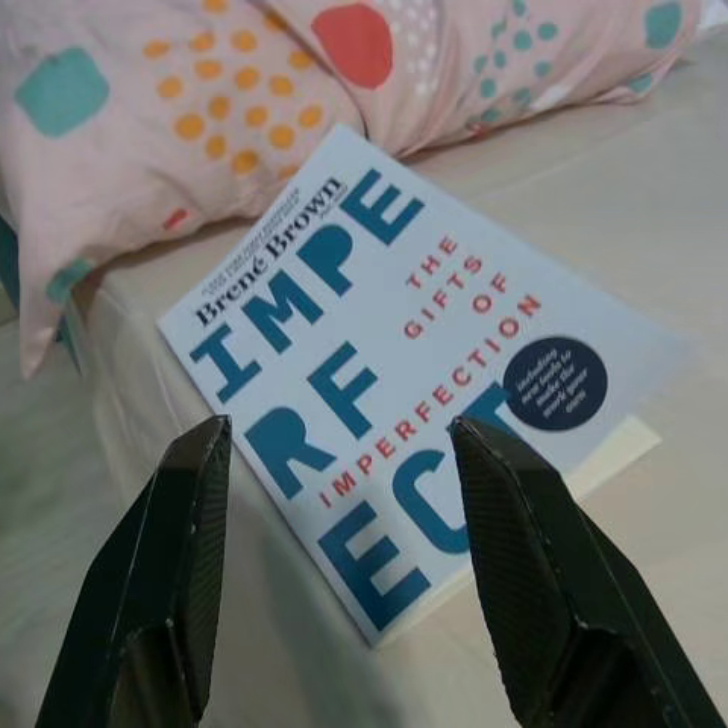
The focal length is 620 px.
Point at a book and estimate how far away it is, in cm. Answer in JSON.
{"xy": [407, 364], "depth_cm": 25.4}
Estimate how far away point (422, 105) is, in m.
0.41
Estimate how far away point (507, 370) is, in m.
0.23
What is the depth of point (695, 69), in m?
0.55
